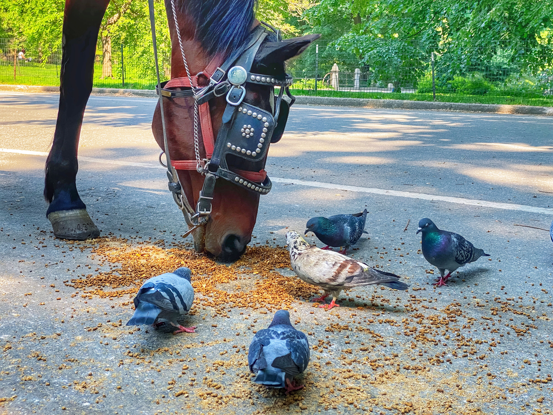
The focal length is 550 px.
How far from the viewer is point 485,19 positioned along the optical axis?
53.9 feet

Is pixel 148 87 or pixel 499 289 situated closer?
pixel 499 289

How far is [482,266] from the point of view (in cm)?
373

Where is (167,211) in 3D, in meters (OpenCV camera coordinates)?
(-0.97, 0.03, 4.94)

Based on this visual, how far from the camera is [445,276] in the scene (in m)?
3.49

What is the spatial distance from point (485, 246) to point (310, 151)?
4451mm

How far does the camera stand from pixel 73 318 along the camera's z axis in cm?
278

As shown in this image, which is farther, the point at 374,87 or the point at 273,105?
the point at 374,87

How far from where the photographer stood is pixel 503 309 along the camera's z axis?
119 inches

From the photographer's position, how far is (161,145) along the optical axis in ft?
10.4

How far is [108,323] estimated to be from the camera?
2736mm

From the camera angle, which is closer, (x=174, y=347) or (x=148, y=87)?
(x=174, y=347)

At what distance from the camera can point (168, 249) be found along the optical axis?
12.6 ft

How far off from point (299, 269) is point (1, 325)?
155 cm

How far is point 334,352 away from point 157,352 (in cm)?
79

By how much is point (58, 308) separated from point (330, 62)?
62.0ft

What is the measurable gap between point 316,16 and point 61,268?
27564 millimetres

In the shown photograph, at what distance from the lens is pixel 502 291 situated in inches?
129

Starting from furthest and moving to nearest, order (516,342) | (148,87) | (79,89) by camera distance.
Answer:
(148,87) > (79,89) > (516,342)

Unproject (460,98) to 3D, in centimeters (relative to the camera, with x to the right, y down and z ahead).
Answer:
(573, -338, 1723)

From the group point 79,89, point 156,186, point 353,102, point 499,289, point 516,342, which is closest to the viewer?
point 516,342

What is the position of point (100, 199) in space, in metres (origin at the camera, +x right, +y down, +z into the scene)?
(-1.68, -0.07, 5.30)

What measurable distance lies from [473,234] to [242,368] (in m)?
2.61
